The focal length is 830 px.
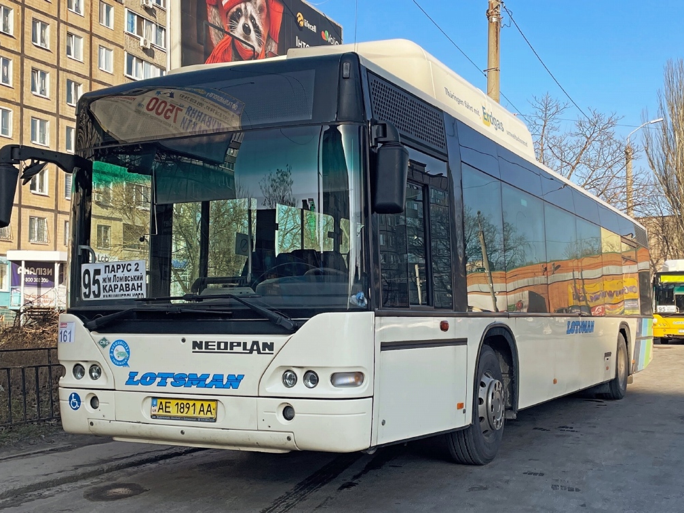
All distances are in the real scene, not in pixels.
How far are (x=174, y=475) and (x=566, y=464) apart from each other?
3.61 metres

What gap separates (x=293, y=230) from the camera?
224 inches

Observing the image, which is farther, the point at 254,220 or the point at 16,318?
the point at 16,318

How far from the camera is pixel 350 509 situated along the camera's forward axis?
599cm

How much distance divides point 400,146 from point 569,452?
4415 millimetres

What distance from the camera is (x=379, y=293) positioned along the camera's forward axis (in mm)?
5743

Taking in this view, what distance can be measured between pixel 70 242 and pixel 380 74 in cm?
278

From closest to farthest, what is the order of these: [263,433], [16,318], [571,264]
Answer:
1. [263,433]
2. [571,264]
3. [16,318]

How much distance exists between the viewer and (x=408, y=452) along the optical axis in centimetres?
814

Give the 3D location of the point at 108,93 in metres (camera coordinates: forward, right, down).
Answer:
(6.57, -1.86, -1.30)

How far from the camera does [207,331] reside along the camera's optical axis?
5.83 metres

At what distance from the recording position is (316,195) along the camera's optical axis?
5691 millimetres

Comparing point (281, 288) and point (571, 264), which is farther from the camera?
point (571, 264)

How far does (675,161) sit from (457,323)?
4791 centimetres

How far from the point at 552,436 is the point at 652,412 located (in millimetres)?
3151

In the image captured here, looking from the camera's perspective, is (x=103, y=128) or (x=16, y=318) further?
(x=16, y=318)

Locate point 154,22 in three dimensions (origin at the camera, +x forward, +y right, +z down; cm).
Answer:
(5052, -1148, -1430)

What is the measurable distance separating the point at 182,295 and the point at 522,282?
4172mm

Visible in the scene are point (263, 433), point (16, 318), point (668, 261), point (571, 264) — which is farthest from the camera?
point (668, 261)

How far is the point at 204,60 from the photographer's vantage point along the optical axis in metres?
30.4

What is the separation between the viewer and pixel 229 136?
19.7 ft

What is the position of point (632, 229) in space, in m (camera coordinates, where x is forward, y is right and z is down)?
(15.35, 5.38, -0.51)

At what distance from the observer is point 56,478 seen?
687cm
